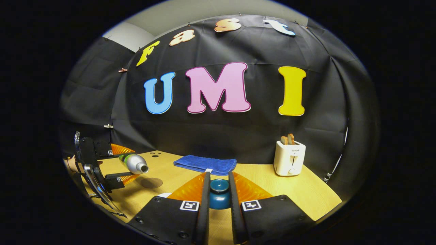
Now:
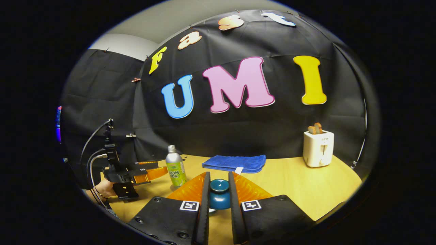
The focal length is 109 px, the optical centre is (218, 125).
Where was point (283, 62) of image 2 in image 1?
[267, 71]
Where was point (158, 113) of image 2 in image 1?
[137, 106]
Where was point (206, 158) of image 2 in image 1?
[179, 156]
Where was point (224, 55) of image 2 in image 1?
[211, 57]
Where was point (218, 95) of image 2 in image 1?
[196, 96]
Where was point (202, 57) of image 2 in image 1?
[190, 56]
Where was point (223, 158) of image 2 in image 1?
[195, 158]
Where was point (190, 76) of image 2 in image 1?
[174, 74]
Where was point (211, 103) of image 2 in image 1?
[188, 103]
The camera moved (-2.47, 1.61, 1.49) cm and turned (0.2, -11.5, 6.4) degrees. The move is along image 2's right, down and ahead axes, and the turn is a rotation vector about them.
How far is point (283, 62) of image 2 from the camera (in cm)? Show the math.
Match in image 1: (267, 71)
Lens distortion: too large to triangulate
Depth by eye ≈ 41.6 cm
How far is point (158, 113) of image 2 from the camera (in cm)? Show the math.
Match in image 1: (137, 106)
Lens distortion: too large to triangulate
Depth by eye ≈ 95.6 cm
